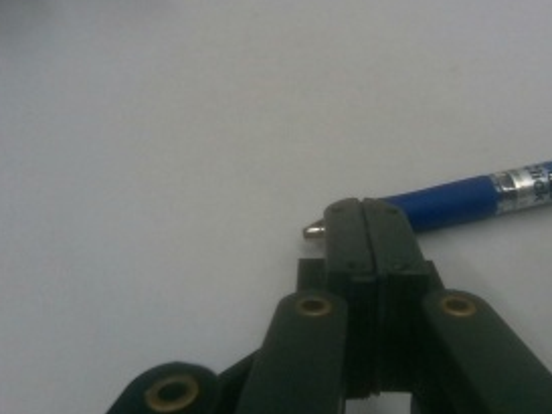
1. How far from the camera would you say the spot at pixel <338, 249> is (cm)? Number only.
8.1
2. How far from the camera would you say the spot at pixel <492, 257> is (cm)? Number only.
11.7
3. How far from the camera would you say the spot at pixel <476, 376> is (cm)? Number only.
5.2
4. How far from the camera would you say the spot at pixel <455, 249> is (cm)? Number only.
12.1
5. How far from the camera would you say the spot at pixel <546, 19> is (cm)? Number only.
16.4
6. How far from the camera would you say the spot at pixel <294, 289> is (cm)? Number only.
12.3
